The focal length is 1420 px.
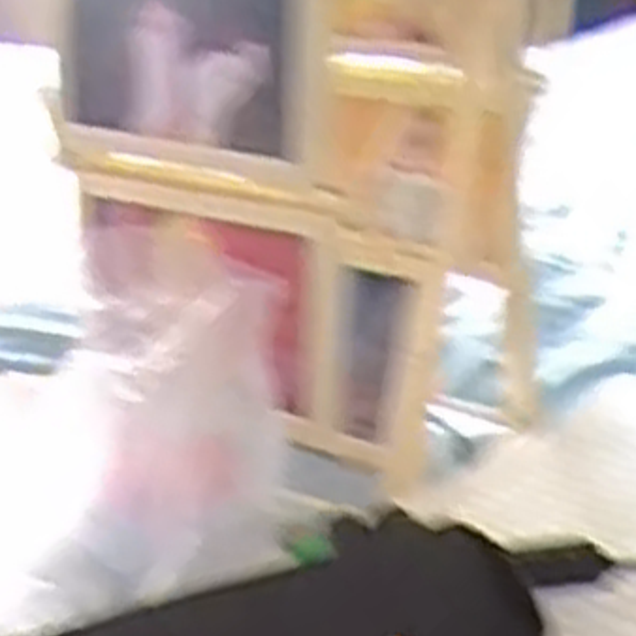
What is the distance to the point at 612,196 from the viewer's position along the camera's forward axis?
0.973m

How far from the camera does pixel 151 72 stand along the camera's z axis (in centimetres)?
53.4

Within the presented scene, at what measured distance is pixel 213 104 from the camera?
517 millimetres

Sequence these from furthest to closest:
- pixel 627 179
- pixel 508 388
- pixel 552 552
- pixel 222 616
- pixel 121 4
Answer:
pixel 627 179 > pixel 508 388 > pixel 121 4 > pixel 552 552 > pixel 222 616

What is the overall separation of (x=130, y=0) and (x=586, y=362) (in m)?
0.306

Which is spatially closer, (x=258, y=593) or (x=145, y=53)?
(x=258, y=593)

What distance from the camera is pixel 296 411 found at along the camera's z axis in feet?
1.815

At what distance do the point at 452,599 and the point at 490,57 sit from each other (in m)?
0.243

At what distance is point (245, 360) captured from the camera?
49.0 centimetres

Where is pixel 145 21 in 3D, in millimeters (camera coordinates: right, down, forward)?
(-62, -107, 519)

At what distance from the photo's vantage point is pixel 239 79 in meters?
0.510

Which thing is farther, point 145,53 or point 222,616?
point 145,53

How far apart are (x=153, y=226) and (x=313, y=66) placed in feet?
0.339

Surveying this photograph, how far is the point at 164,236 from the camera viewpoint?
0.557m

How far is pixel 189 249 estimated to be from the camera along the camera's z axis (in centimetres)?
55.1

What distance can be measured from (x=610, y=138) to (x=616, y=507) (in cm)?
61.2

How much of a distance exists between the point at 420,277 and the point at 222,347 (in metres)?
0.132

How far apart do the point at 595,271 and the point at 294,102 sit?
36.8 cm

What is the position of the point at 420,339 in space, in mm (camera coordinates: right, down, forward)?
(42, 9, 582)

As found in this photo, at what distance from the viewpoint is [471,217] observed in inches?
23.59

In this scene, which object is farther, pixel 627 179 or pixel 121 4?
pixel 627 179

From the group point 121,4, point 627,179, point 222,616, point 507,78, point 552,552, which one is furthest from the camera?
point 627,179

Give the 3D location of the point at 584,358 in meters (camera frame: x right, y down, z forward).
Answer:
(0.133, 0.020, 0.705)
